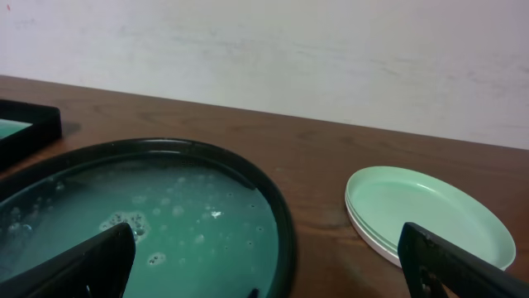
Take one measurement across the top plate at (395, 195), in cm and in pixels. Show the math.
Actual size ≈ 18.8 cm
Opposite edges: (347, 204), (504, 226)
Apparent size = √((504 − 347)² + (226 − 204)²) = 159 px
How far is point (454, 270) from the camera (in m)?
0.068
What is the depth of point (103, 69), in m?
0.625
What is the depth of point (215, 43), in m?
0.561
